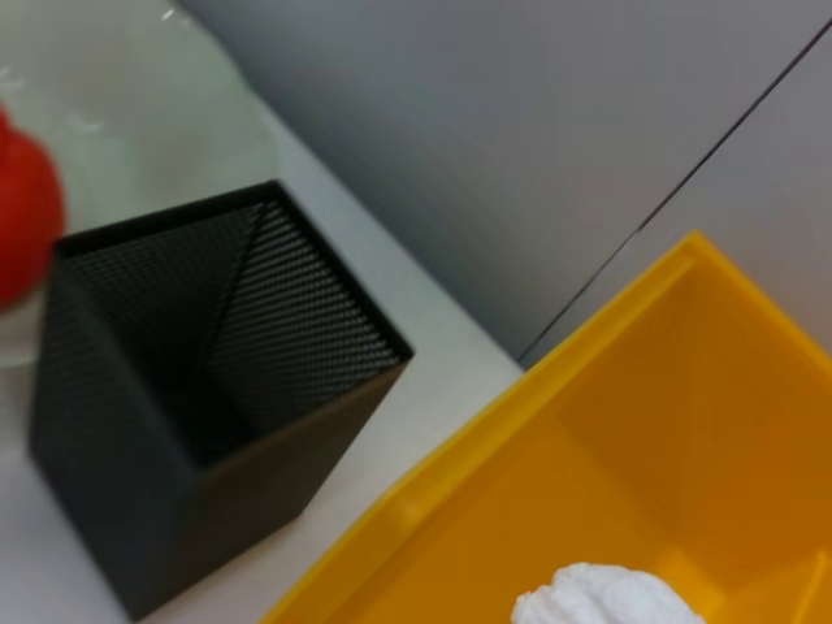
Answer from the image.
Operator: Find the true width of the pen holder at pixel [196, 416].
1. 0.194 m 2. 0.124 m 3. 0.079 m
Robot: 2
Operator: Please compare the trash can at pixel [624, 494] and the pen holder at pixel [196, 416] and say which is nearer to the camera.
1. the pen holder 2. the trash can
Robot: 1
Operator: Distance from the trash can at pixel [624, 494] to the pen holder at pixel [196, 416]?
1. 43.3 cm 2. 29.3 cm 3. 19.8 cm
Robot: 3
